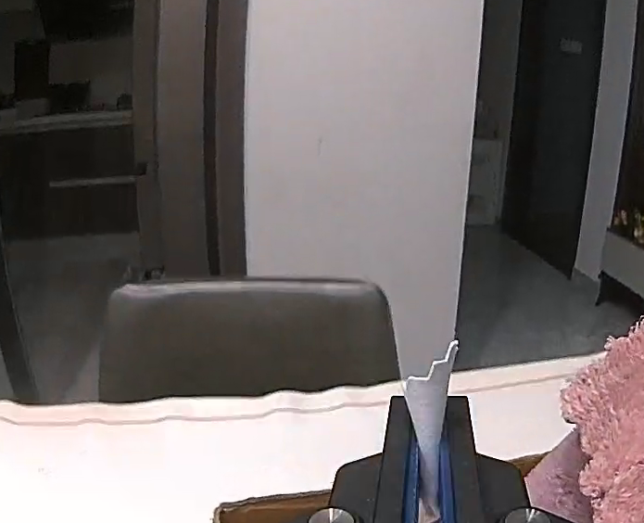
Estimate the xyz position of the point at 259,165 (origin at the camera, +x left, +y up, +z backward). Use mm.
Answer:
(157, 236, -1399)

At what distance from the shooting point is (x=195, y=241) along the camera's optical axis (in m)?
1.580

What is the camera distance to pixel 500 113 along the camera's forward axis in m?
3.569

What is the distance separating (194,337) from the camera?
2.248 feet

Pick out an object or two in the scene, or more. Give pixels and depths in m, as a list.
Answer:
- thin grey cloth (432, 397): 0.117 m

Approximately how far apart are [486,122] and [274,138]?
2.650 m

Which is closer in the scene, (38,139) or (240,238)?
(240,238)

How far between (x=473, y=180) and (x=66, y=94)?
273.1 centimetres

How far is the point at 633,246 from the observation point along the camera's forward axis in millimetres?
2238

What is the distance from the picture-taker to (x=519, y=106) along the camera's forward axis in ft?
11.100

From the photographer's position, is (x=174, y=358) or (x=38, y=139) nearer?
(x=174, y=358)

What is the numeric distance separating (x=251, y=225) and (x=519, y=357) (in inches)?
49.88

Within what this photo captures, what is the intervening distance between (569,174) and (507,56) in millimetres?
1056

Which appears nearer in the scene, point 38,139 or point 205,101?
point 205,101

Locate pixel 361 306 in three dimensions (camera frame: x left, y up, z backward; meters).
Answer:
(-0.049, -0.055, -0.701)

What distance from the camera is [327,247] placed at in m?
1.500

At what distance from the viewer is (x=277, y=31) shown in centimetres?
128.7

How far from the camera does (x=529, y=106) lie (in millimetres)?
3273
